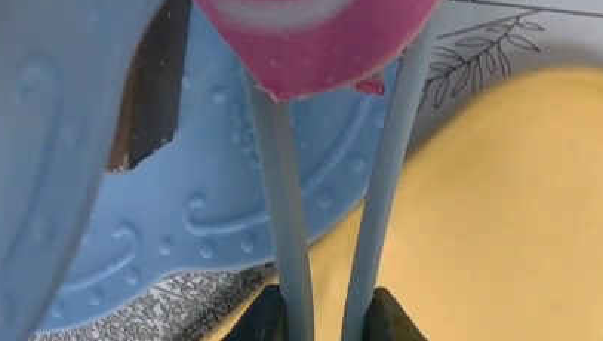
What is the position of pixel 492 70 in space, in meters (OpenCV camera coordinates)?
(0.050, -0.026, 0.167)

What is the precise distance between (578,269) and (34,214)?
0.16 m

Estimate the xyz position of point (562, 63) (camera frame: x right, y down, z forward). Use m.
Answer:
(0.067, -0.027, 0.163)

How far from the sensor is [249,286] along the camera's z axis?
19.8 cm

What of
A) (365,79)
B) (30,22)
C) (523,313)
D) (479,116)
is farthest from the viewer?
(523,313)

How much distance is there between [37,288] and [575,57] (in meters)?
0.14

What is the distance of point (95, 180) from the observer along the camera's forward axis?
64 millimetres

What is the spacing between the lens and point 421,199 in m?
0.18

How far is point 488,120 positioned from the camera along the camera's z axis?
167 mm

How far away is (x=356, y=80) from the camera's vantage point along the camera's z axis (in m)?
0.10

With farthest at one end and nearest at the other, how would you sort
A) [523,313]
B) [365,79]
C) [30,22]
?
[523,313] → [365,79] → [30,22]

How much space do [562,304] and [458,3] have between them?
0.09 meters

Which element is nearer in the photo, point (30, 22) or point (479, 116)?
point (30, 22)

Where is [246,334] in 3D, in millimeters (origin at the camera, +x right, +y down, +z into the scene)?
(-9, 27, 106)

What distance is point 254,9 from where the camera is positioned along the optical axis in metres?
0.10

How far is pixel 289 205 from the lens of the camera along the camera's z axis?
0.13 m

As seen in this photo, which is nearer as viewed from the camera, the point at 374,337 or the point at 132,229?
the point at 374,337

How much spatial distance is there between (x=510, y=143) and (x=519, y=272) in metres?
0.04

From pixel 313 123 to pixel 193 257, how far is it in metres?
0.05

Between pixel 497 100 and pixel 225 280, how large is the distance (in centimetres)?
9.7

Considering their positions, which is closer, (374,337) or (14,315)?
(14,315)

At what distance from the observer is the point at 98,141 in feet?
0.20

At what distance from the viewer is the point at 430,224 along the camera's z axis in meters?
0.18
